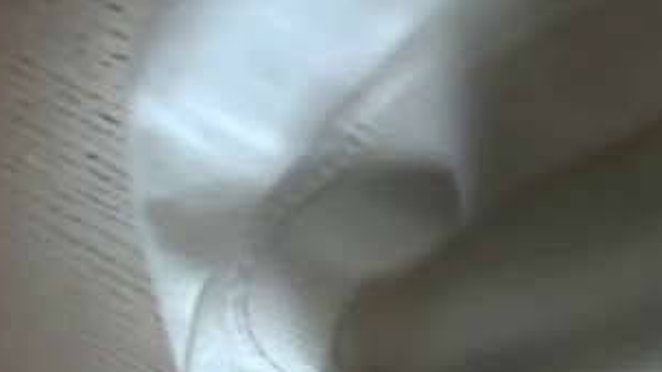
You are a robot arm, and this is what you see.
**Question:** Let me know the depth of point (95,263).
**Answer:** 18.3 cm or so.

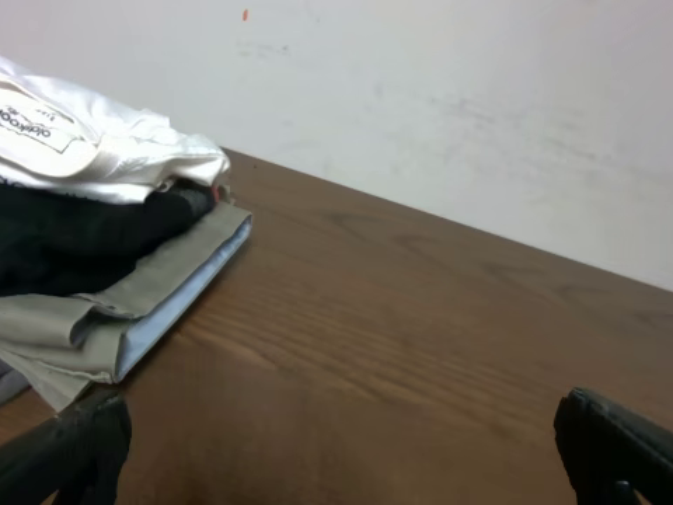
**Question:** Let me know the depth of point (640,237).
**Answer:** 60.4 cm or so.

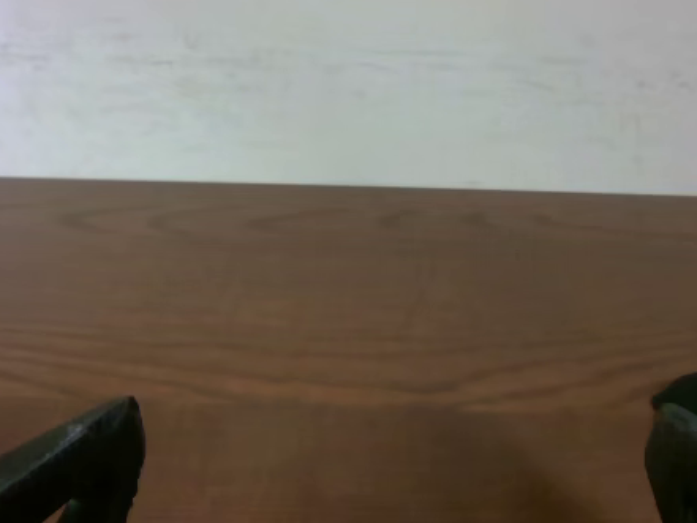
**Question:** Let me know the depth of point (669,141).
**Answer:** 54.6 cm or so.

